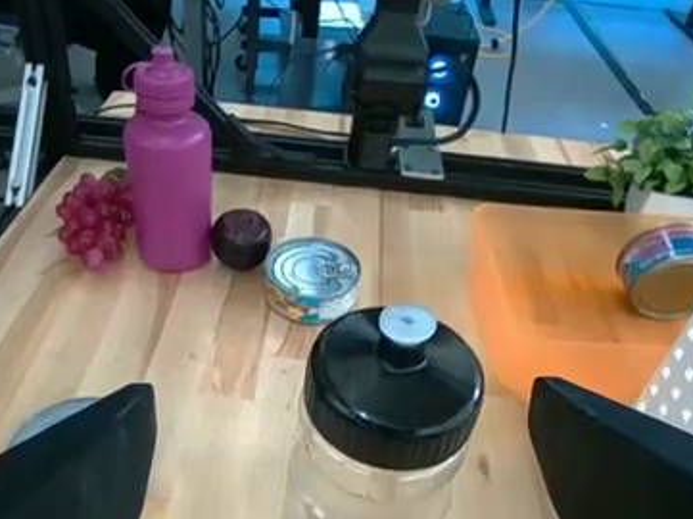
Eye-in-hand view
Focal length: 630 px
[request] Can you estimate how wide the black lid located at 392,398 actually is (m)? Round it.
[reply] 0.06 metres
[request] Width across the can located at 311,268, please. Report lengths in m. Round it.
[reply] 0.08 metres
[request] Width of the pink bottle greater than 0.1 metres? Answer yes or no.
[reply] no
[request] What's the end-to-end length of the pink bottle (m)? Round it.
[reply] 0.19 metres
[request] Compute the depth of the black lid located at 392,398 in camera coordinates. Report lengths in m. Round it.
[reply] 0.22 metres
